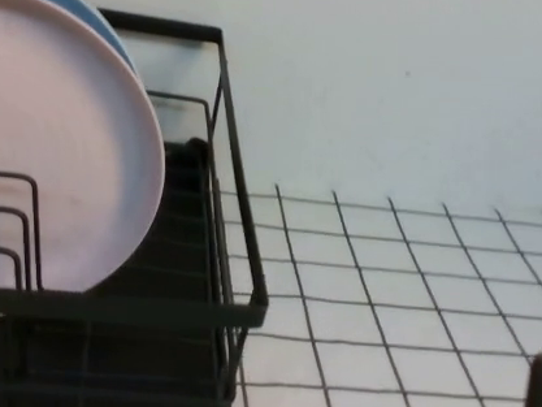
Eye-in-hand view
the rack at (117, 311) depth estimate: 28 centimeters
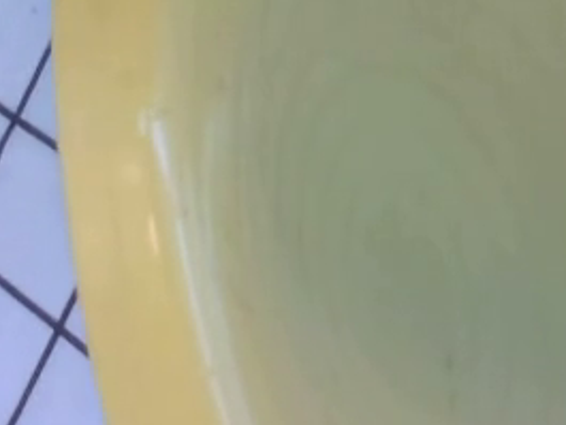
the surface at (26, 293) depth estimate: 37 centimeters
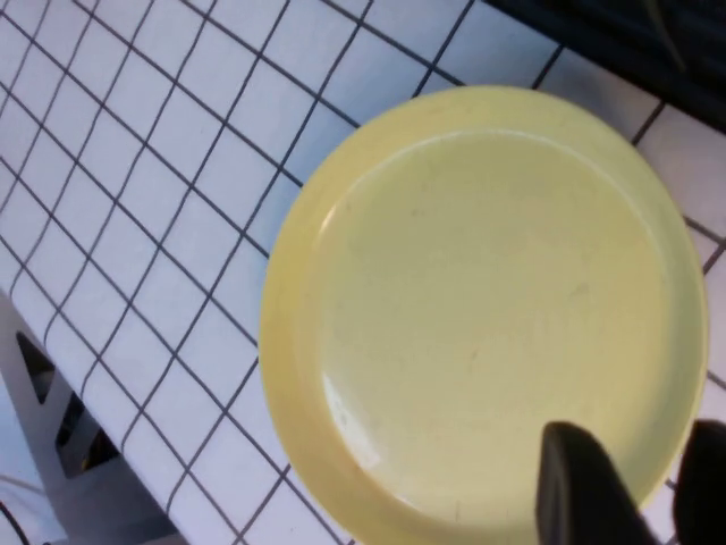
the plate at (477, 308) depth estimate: 31 centimeters
